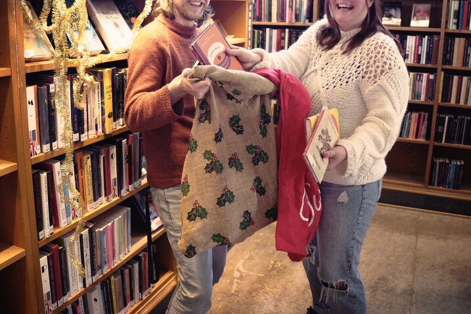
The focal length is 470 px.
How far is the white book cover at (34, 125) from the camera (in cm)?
147.3
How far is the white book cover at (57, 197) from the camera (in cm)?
160.6
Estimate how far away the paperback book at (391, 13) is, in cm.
369.9
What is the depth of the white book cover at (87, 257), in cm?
181.0
